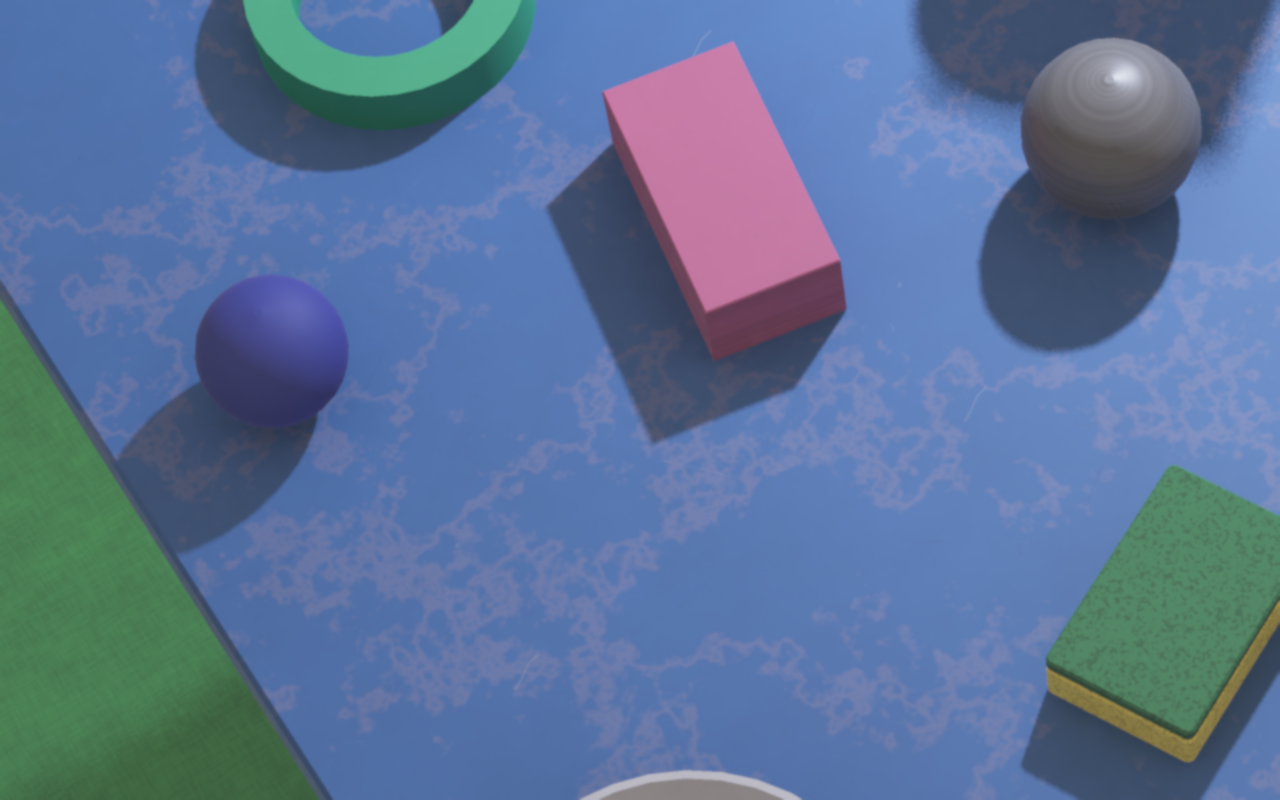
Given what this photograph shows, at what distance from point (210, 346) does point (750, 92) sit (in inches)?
8.83

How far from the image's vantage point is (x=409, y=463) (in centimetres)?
165.1

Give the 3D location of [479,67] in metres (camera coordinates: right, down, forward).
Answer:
(-0.062, -0.128, 1.711)

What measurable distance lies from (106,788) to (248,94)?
76.5cm

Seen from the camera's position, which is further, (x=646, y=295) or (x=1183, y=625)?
(x=646, y=295)

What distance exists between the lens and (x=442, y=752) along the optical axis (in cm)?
159.1

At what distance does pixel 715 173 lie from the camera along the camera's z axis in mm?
1656

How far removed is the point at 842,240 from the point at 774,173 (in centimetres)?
4.3

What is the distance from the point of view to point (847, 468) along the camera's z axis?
1630 millimetres

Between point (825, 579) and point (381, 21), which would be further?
point (381, 21)

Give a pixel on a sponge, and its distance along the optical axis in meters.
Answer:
(1174,615), 1.559 meters

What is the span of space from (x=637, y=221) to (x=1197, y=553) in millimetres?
262

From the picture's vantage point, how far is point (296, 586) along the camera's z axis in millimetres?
1631

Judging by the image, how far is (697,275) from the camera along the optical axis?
5.364 ft

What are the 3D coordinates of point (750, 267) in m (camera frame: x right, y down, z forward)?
(0.040, -0.049, 1.634)

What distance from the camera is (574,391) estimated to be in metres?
1.658

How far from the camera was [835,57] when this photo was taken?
1718 mm
